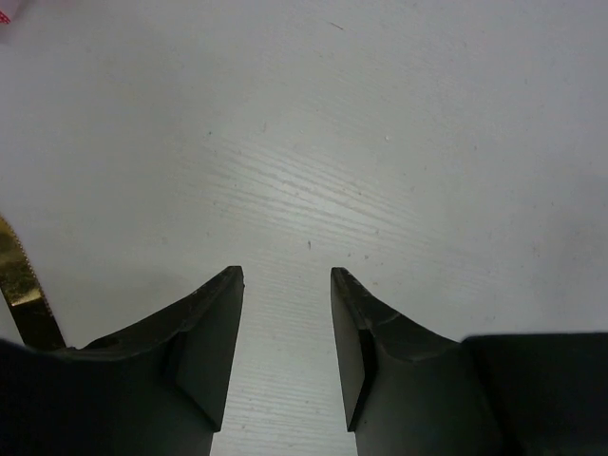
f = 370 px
Compute the distance between the fingertips and the gold serrated blade seen at [19, 283]. Report lengths in centimeters. No need to be exact.
15 cm

